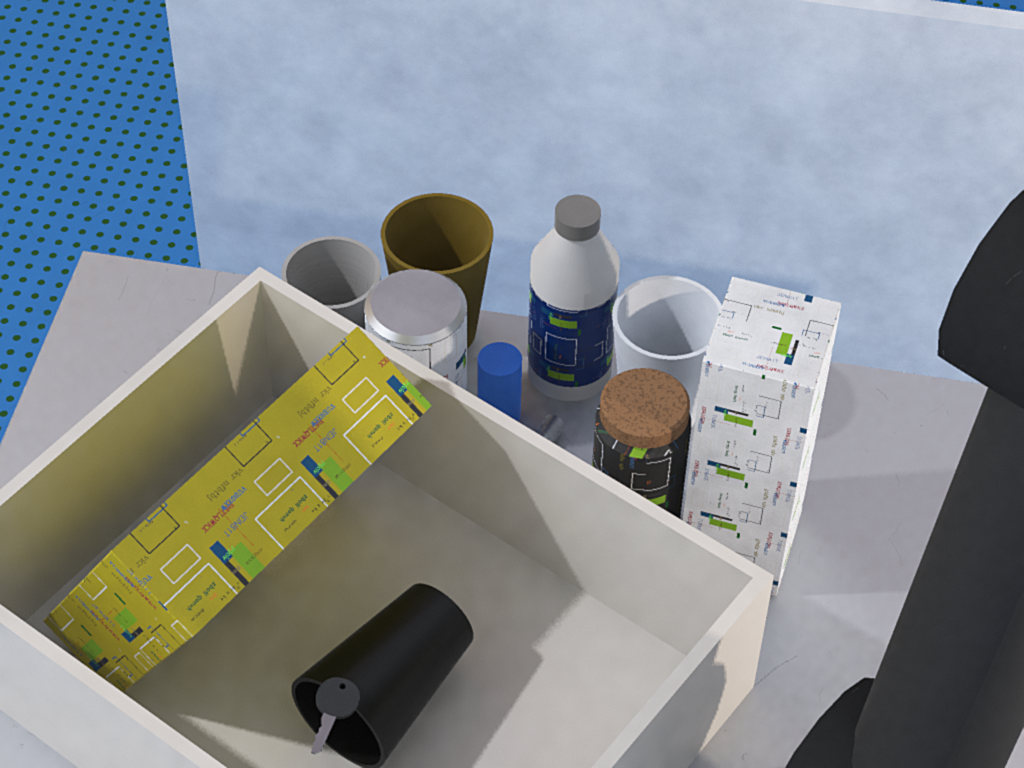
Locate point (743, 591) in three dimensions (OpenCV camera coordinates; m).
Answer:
(0.134, 0.120, 1.286)

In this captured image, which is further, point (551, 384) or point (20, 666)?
point (551, 384)

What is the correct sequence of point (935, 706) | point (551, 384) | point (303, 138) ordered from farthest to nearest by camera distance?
point (303, 138) → point (551, 384) → point (935, 706)

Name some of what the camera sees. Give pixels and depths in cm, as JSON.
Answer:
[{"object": "jar", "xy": [645, 435], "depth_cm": 134.3}]

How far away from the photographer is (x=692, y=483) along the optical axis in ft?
4.497

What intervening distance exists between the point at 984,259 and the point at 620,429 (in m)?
0.413

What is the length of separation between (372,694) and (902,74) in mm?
687

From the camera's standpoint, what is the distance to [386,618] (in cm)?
133.5

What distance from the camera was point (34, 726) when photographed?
1.344 metres

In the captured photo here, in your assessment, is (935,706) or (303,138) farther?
(303,138)

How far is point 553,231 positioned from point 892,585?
0.319 metres

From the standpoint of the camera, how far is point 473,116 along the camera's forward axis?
5.913 feet

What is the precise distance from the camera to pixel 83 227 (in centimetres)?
281.2

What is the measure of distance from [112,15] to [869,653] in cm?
196.9

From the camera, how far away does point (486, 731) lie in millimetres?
1358

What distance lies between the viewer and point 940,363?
192.2cm

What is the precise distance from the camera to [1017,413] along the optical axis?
997mm

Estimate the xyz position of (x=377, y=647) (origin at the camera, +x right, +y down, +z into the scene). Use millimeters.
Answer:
(-80, 156, 1315)
